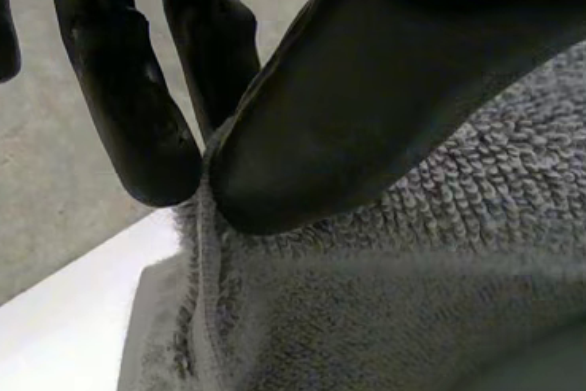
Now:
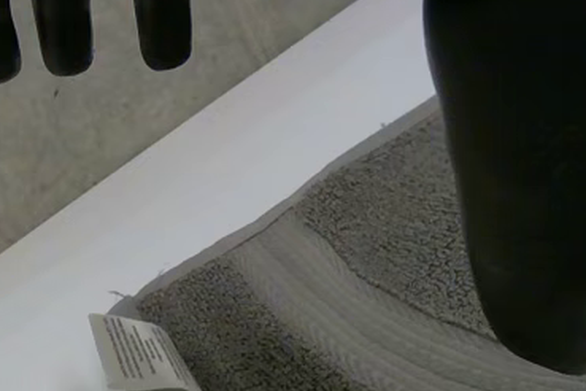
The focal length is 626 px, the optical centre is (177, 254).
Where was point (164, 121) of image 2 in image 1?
[99, 230]
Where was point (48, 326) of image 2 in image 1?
out of view
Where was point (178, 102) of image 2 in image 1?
[115, 212]
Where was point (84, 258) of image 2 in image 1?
out of view
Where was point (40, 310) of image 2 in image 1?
out of view
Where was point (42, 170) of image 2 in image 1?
out of view
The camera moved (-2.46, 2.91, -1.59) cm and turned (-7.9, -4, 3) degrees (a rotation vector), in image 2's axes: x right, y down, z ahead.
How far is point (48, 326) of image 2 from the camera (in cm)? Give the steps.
In image 1: out of view, so can't triangulate
Depth by eye ~ 41.7 cm
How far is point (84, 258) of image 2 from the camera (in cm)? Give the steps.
In image 1: out of view, so can't triangulate
Depth by eye ~ 49.0 cm
